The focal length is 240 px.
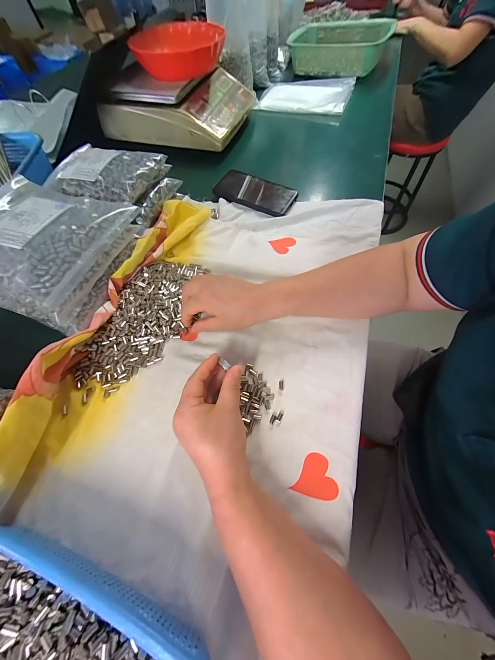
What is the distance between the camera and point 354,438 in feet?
0.877

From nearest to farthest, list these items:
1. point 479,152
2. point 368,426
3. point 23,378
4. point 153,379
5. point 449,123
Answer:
point 23,378 < point 153,379 < point 368,426 < point 449,123 < point 479,152

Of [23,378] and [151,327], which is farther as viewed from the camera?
[151,327]

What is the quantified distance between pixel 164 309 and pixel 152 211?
19.5 cm

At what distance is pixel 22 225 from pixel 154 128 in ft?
1.409

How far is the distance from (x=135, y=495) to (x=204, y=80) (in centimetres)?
80.3

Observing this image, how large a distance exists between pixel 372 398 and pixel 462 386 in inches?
9.77

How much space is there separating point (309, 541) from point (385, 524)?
0.210m

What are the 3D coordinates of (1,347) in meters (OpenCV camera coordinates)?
(-0.406, 0.029, 0.390)

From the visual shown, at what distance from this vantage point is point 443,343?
19.32 inches

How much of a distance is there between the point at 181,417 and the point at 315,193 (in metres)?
0.485

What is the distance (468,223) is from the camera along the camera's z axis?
0.799 ft

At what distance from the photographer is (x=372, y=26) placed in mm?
710

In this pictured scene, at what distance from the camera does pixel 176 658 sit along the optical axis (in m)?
0.149

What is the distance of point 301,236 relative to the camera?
1.385ft

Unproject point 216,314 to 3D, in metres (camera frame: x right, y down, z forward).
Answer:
(-0.039, -0.019, 0.301)

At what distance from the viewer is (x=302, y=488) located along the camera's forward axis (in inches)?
9.69

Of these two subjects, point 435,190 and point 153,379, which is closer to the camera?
point 153,379

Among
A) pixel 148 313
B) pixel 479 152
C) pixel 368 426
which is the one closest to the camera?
pixel 148 313

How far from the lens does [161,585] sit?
0.704 feet

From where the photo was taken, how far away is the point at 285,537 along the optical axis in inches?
7.61

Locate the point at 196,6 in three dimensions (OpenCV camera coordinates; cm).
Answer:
(-21.7, -136.4, 99.7)

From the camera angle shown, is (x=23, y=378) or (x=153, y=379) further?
(x=153, y=379)
